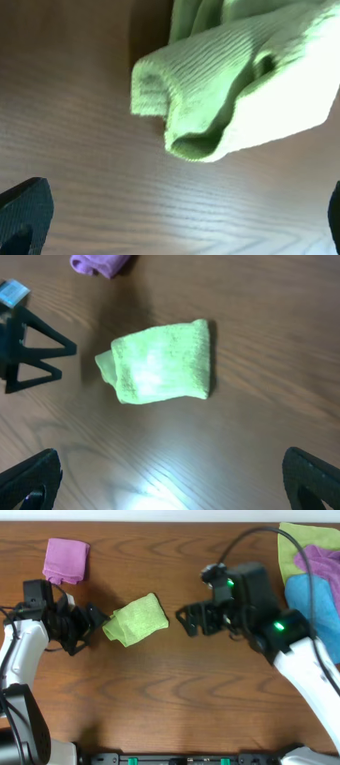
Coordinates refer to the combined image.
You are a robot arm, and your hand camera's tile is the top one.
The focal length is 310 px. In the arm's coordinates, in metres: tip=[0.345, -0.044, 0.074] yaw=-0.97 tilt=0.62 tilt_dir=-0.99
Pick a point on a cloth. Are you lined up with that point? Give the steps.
Cloth: at (250, 96)
Where the gripper would land if lowered vertically: (88, 90)
Error right in the picture ≈ 0.063 m
Error up in the picture ≈ 0.000 m
Picture right, in the arm's axes = (cos(yaw), sin(yaw)) = (cos(-0.97), sin(-0.97)) = (0.565, -0.825)
Picture up, in the arm's axes = (-sin(yaw), cos(yaw)) = (0.825, 0.565)
Move = error right × picture right + error up × picture up = 0.063 × (0.565, -0.825) + 0.000 × (0.825, 0.565) = (0.036, -0.052) m
New position = tip + move = (0.345, -0.044) + (0.036, -0.052) = (0.381, -0.096) m
Distance to move = √(0.036² + (-0.052)²) = 0.063 m
Lined up (within 0.02 m)? 0.063 ≥ 0.02, so no
